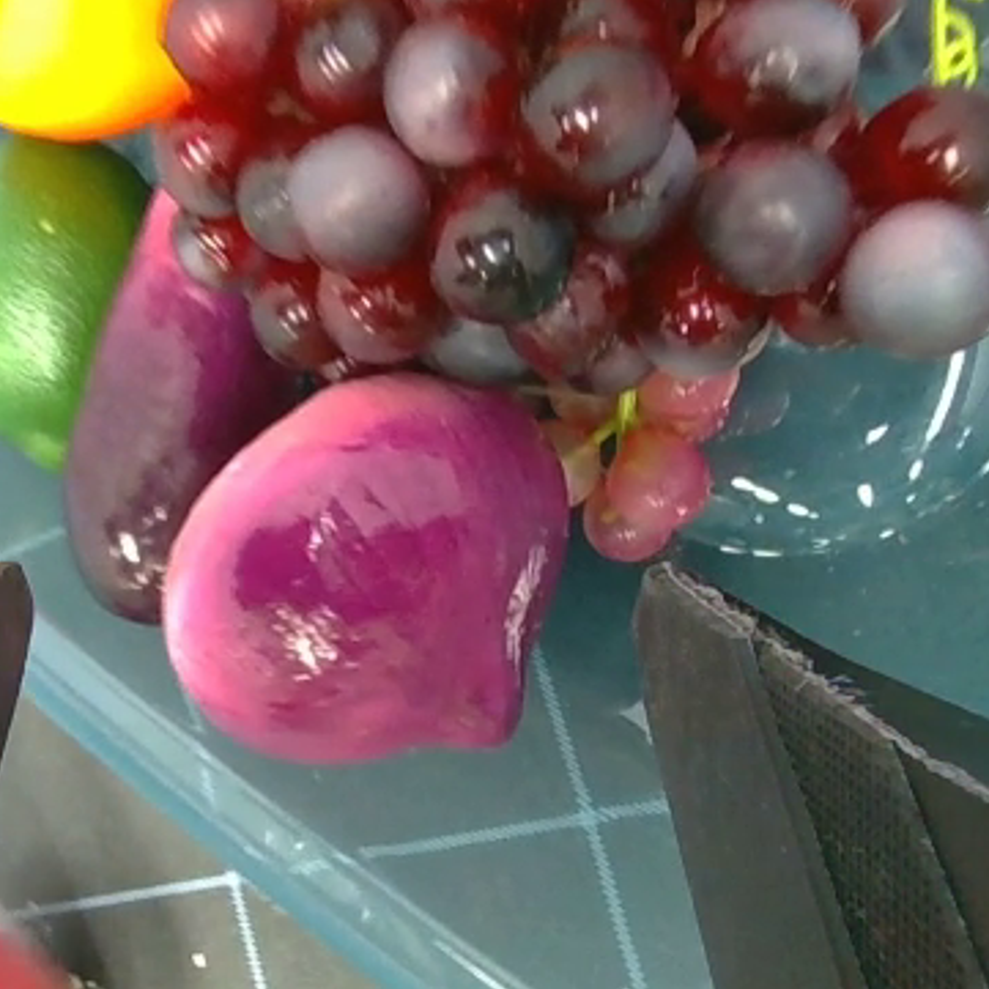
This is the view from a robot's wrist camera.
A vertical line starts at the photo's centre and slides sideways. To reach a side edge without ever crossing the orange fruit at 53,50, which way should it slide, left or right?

Right

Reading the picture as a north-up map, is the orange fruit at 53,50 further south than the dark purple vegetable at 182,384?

No

